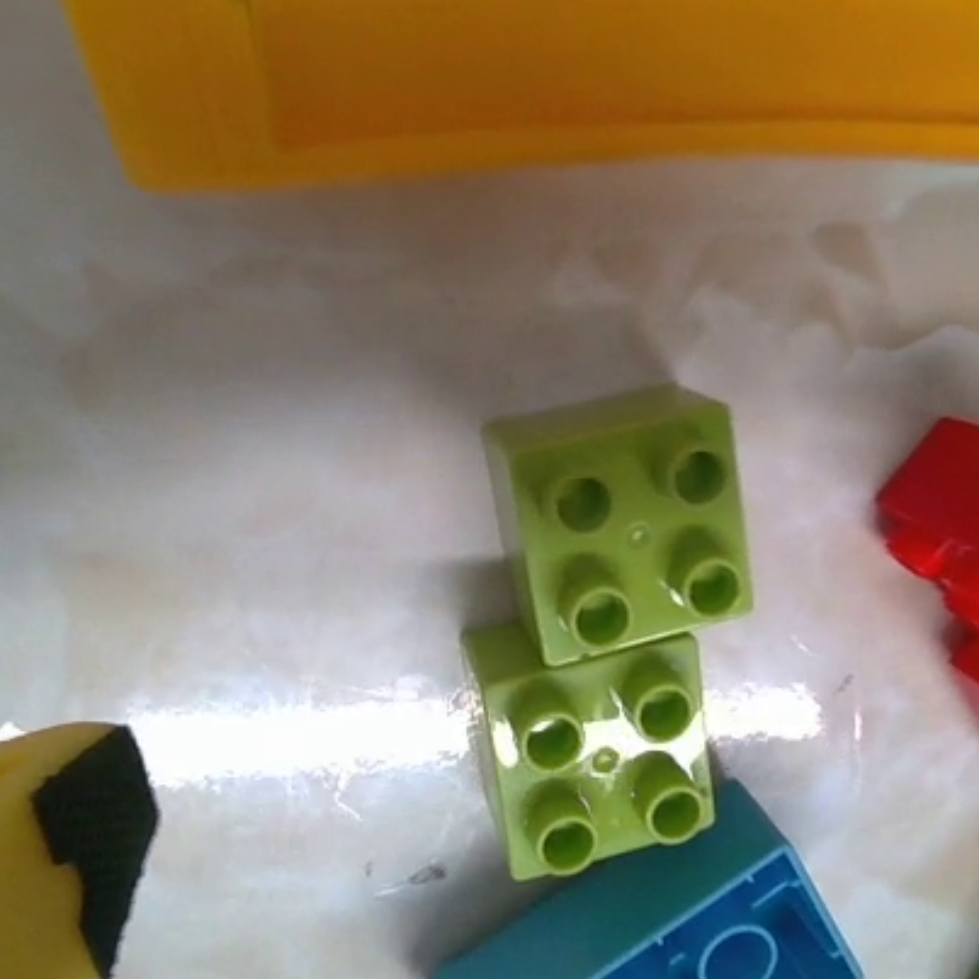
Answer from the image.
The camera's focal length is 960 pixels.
Find which of the blue brick @ <705, 919> and the green brick @ <618, 494> is closer to the robot's fingertips.
green brick
